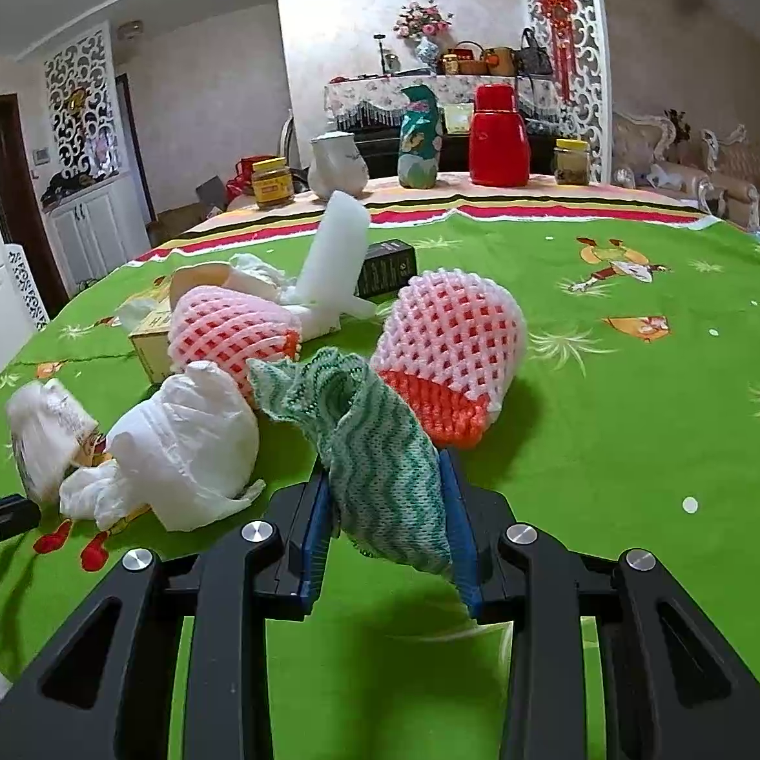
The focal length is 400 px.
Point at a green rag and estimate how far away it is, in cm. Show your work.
Location: (377, 454)
Edges: (329, 479), (416, 419)
Apparent span = √((416 − 329)² + (479 − 419)²) = 106 px
True span ≈ 2.9 cm
Distance = focal length × true span / apparent span = 400 × 2.9 / 106 = 10.9 cm
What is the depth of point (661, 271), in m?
0.38
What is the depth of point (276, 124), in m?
3.26
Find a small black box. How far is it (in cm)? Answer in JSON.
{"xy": [388, 267], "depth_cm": 37.4}
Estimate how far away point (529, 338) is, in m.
0.29
